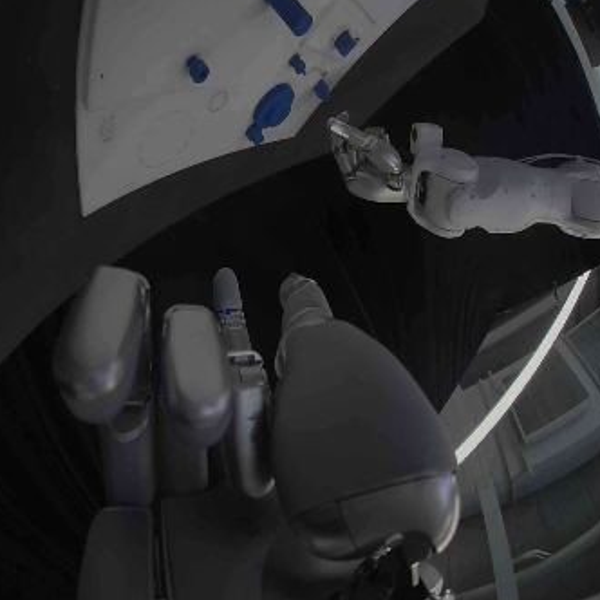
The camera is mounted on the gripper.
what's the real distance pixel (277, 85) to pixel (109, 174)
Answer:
About 21 cm.
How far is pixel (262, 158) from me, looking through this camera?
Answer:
About 44 cm.
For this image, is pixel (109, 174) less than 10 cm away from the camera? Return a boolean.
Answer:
False
